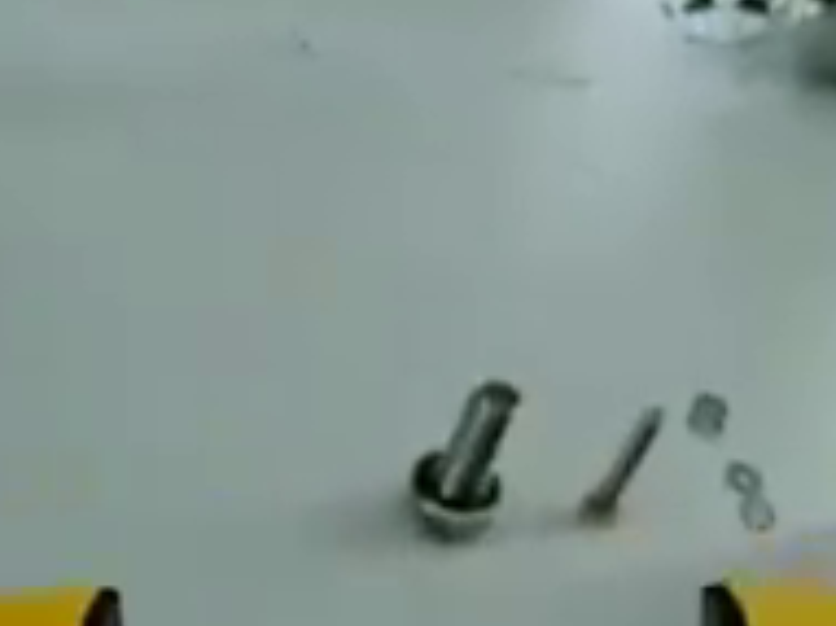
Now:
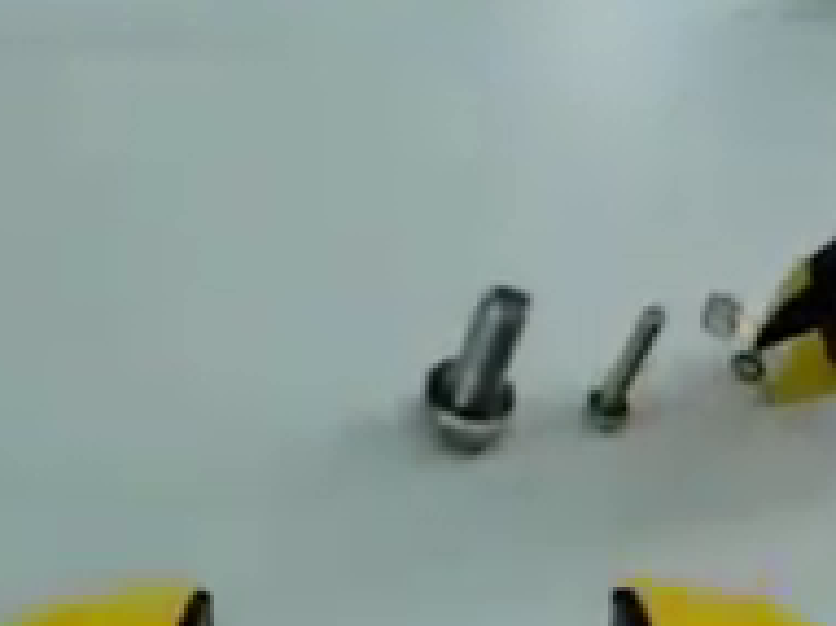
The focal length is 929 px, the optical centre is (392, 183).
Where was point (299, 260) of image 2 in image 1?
[295, 342]
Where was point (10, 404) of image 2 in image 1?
[4, 465]
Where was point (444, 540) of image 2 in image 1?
[423, 624]
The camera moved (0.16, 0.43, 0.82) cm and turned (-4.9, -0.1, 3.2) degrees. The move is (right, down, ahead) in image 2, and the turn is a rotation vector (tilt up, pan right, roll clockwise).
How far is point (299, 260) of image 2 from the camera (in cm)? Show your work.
In image 1: (295, 342)
Lens distortion: small
Without the rotation = (295, 342) rotated by (4.9, 0.1, -3.2) degrees = (304, 266)
Shift in y = 266 - 260 = 6 px, too small to triangulate
Depth: about 42.2 cm
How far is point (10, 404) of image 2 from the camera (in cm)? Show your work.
In image 1: (4, 465)
Lens distortion: too large to triangulate
Depth: about 32.2 cm
